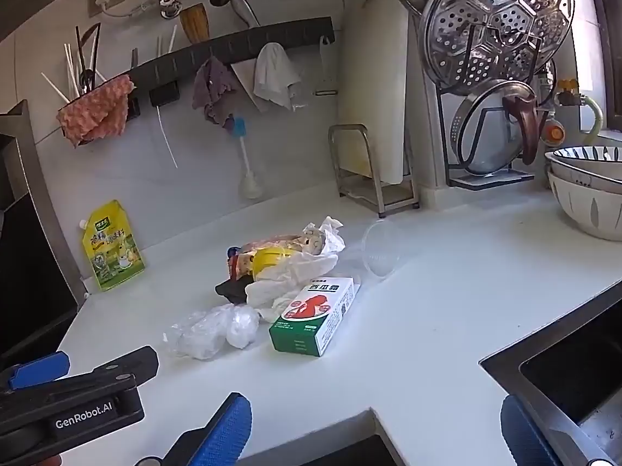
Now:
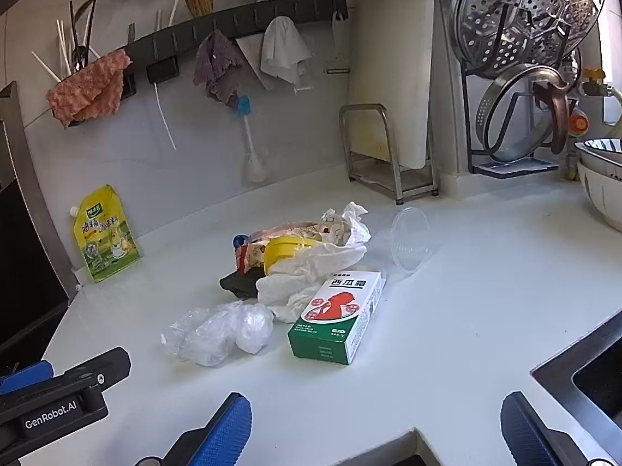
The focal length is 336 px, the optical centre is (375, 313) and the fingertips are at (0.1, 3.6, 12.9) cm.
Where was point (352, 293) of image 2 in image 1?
[326, 296]
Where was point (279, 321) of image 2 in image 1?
[265, 321]
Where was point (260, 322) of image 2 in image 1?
[247, 321]
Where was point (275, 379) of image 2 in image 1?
[259, 370]
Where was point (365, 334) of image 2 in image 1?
[336, 330]
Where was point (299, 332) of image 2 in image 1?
[278, 328]
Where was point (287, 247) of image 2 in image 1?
[271, 257]
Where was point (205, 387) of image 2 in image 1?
[199, 377]
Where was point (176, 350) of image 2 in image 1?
[175, 346]
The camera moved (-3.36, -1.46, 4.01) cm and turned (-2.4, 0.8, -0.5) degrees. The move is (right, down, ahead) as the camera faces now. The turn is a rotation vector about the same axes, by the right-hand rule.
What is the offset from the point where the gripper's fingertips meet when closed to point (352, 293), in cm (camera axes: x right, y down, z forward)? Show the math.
In image 1: (326, 296)
Lens distortion: small
Corrected for the turn = (326, 296) rotated by (2.4, -0.8, 0.5) degrees = (321, 281)
Shift in x = 321 - 352 = -31 px
Pixels from centre = 321 - 375 = -54 px
Depth = (focal length · move right - pixels from centre · move ahead) / shift = (336 · (-3.36) - (-54) · 4.01) / (-31) = (-1128.96 - (-216.54)) / (-31) = -912.42 / (-31) = 29.4 cm
Right of the camera = (x - centre x) · depth / focal length = (352 - 375) · 29.4 / 336 = -2.0 cm
Down from the camera = (y - centre y) · depth / focal length = (293 - 313) · 29.4 / 336 = -1.8 cm
From the fingertips = (right, down, depth) - fingertips = (-2.0, -1.8, 29.4) - (0.1, 3.6, 12.9) = (-2.1, -5.4, 16.5) cm
Is that point where the fingertips would close? no
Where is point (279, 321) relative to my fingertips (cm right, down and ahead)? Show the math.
In image 1: (265, 321)
Lens distortion: too large to triangulate
Depth by eye ≈ 32.7 cm
Right of the camera ≈ -9.6 cm
Down from the camera ≈ 0.8 cm
From the fingertips = (right, down, depth) - fingertips = (-9.6, 0.8, 32.7) - (0.1, 3.6, 12.9) = (-9.7, -2.8, 19.8) cm
Is that point where the fingertips would close? no
